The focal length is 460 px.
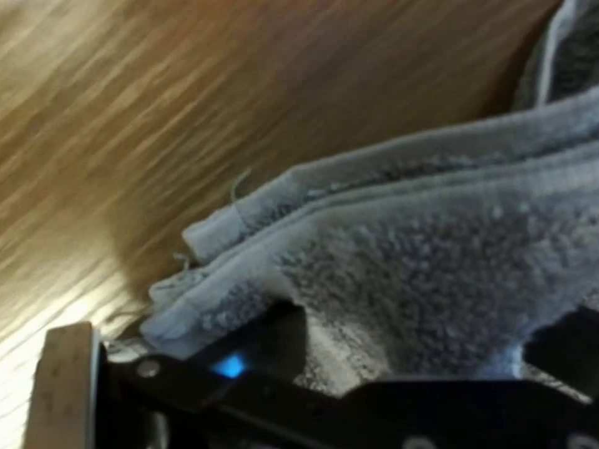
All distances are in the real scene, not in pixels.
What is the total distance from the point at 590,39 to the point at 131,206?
122 millimetres

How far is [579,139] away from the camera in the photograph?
0.362 feet

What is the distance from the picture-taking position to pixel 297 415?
8.3 centimetres

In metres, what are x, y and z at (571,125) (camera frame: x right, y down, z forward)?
(0.066, -0.024, 0.109)

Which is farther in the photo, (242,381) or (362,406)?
(242,381)

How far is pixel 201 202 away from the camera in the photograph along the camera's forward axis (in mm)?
123

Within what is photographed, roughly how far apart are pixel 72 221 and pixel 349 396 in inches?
3.36

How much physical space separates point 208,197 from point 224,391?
2.03 inches

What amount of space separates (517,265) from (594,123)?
3.9cm

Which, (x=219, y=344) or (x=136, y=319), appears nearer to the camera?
(x=219, y=344)

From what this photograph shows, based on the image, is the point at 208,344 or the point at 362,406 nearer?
the point at 362,406

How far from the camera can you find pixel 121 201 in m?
0.121

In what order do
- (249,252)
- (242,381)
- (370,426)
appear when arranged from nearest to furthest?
(370,426)
(242,381)
(249,252)

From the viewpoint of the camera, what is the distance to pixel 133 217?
0.405 ft

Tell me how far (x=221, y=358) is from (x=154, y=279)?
39 mm

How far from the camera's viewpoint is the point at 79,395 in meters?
0.088

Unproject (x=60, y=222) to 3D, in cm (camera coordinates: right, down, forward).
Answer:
(-6.2, 0.0, 12.2)

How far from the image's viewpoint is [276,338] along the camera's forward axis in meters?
0.114

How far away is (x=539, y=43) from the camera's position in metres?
0.111

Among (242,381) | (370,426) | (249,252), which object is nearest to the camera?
(370,426)

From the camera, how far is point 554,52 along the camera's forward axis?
0.360 feet

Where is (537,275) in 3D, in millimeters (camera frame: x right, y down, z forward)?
(61, 13, 115)
